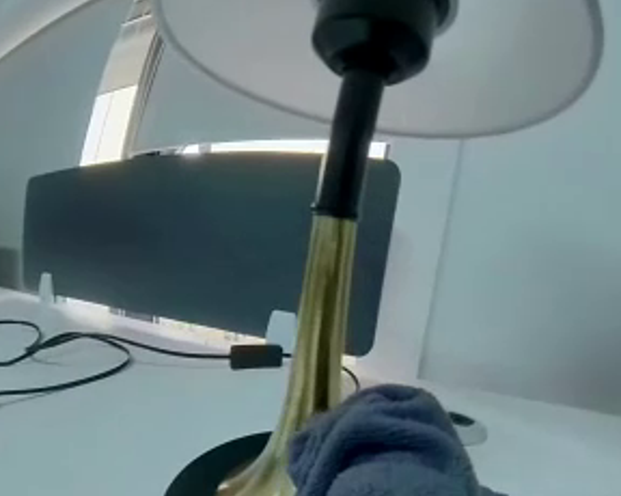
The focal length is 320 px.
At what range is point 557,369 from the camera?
0.37 metres

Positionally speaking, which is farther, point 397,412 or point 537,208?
point 537,208

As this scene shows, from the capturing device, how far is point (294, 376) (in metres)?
0.12

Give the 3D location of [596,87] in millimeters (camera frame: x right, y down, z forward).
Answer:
(407, -294, 393)

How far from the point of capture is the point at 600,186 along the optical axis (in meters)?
0.38

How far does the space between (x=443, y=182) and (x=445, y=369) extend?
27.7 cm

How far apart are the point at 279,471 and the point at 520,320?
0.42 m

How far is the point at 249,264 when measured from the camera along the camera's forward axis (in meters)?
0.45

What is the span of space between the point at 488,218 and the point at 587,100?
10.15 inches

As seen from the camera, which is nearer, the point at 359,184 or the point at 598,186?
the point at 359,184

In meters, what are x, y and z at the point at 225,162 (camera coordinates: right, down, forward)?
(-0.115, -0.115, 0.472)

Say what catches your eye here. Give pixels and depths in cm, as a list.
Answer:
- dark divider screen (192, 244): 48.5 cm

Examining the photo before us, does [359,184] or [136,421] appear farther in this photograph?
[136,421]

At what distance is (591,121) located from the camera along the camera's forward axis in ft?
1.29

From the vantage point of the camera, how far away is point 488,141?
1.466 ft

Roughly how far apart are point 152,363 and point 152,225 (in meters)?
0.23

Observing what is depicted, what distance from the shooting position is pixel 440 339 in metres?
0.44

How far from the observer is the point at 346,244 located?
0.12 meters
